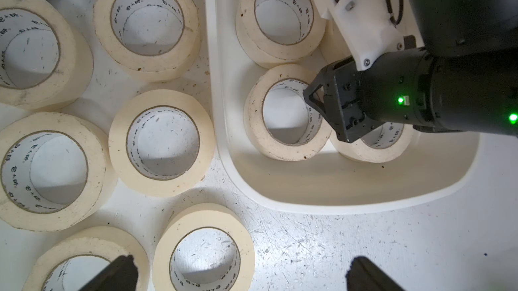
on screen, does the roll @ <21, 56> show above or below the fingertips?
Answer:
In the photo, the roll @ <21, 56> is above the fingertips.
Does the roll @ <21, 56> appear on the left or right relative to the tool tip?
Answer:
Looks like left.
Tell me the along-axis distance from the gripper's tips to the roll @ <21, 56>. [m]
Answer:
0.215 m more.
